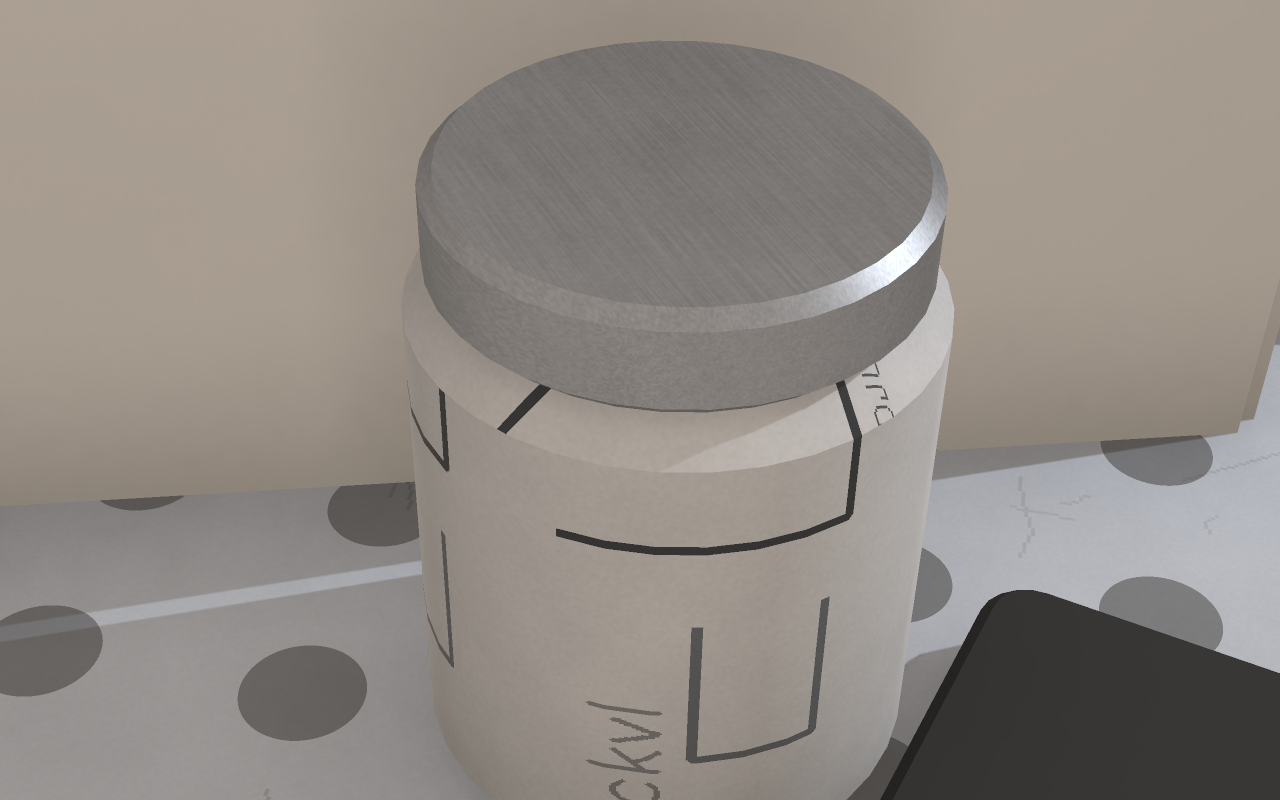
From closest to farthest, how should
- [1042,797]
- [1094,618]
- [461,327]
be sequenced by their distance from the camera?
[461,327], [1042,797], [1094,618]

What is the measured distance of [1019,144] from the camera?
304 mm

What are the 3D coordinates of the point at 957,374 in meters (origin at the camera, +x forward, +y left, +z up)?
(0.332, -0.055, 0.004)

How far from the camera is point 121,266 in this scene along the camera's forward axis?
300 millimetres

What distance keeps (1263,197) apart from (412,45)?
0.14 m

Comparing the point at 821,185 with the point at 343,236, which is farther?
the point at 343,236

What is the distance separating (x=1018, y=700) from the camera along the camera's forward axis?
0.919ft

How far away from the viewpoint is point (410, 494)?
33.2cm

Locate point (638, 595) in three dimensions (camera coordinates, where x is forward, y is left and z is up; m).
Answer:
(0.233, 0.000, -0.024)

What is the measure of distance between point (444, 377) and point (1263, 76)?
0.15 m

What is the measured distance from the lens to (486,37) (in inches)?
11.11

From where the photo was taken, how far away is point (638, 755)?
25.1 centimetres

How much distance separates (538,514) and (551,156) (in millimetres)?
44

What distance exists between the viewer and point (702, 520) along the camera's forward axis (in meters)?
0.23

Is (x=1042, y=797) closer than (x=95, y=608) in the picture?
Yes

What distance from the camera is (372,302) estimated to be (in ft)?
1.02

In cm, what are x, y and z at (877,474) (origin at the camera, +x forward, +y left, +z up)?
(23.3, -2.9, -0.9)

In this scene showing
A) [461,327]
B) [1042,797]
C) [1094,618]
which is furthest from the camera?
[1094,618]

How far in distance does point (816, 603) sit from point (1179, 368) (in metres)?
0.12

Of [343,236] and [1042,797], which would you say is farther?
[343,236]

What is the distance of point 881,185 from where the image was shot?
0.23 m

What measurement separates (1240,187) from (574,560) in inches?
5.71

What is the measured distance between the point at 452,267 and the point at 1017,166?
0.392 feet
